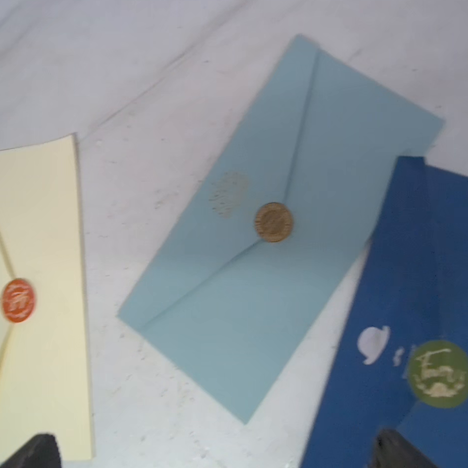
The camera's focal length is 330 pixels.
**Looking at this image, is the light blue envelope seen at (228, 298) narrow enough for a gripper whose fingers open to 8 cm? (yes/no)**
No.

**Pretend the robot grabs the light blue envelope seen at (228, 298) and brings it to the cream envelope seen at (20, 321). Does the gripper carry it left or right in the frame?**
Left.

